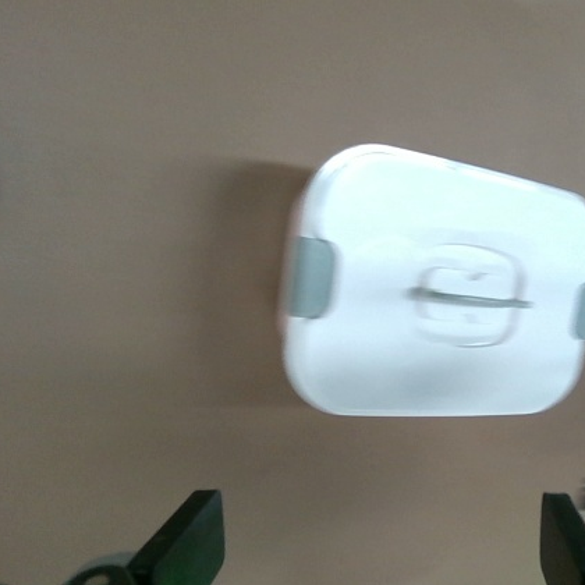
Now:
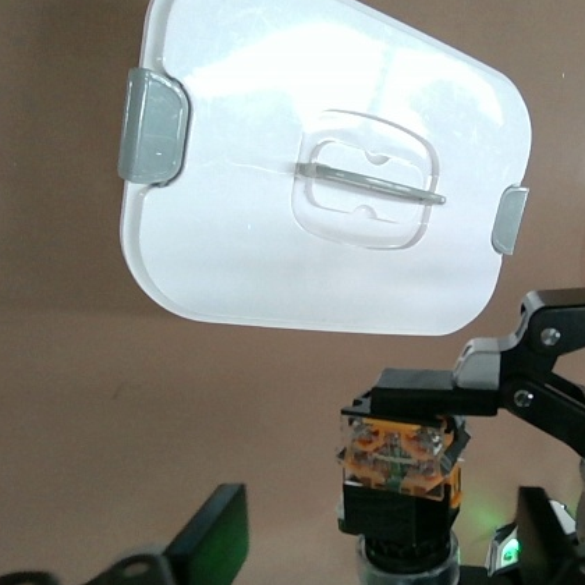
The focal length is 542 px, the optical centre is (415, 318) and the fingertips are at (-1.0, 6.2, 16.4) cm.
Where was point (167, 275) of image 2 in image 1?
[321, 384]
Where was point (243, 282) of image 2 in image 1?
[374, 383]
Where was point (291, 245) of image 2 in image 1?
[410, 352]
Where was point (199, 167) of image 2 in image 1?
[344, 301]
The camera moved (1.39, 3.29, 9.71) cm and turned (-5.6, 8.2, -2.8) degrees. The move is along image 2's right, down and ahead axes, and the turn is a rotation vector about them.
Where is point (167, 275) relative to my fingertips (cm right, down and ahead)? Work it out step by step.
Match in image 1: (321, 384)
Lens distortion: small
With the camera's turn undone = (321, 384) rotated by (5.6, -8.2, 2.8) degrees = (237, 325)
Shift in x = 237 − 167 = 70 px
Pixels from centre = 237 − 415 = -178 px
Depth = (focal length × move right − pixels from centre × move ahead) ÷ shift = (542 × 1.39 − (-178) × 9.71) ÷ 70 = (753.38 − (-1728.38)) ÷ 70 = 2481.76 ÷ 70 = 35.5 cm
Right of the camera = (x − centre x) × depth ÷ focal length = (167 − 415) × 35.5 ÷ 542 = -16.2 cm
Down from the camera = (y − centre y) × depth ÷ focal length = (275 − 318) × 35.5 ÷ 542 = -2.8 cm
Offset = (right, down, depth) − fingertips = (-16.2, -2.8, 35.5) − (-1.0, 6.2, 16.4) = (-15.2, -9.0, 19.1) cm
Between the fingers? no
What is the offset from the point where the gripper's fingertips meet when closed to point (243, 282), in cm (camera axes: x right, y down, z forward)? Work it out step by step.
Match in image 1: (374, 383)
Lens distortion: small
With the camera's turn undone = (374, 383) rotated by (5.6, -8.2, 2.8) degrees = (293, 326)
Shift in x = 293 − 243 = 50 px
Pixels from centre = 293 − 415 = -122 px
Depth = (focal length × move right − pixels from centre × move ahead) ÷ shift = (542 × 1.39 − (-122) × 9.71) ÷ 50 = (753.38 − (-1184.62)) ÷ 50 = 1938 ÷ 50 = 38.8 cm
Right of the camera = (x − centre x) × depth ÷ focal length = (243 − 415) × 38.8 ÷ 542 = -12.3 cm
Down from the camera = (y − centre y) × depth ÷ focal length = (282 − 318) × 38.8 ÷ 542 = -2.6 cm
Offset = (right, down, depth) − fingertips = (-12.3, -2.6, 38.8) − (-1.0, 6.2, 16.4) = (-11.3, -8.8, 22.4) cm
Between the fingers? no
